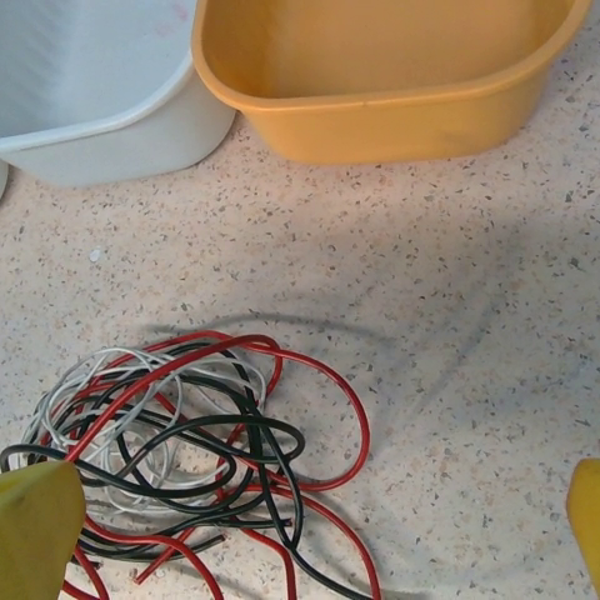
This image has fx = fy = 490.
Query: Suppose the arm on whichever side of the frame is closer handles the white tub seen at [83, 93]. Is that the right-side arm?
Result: no
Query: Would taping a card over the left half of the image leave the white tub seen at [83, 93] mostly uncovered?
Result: no
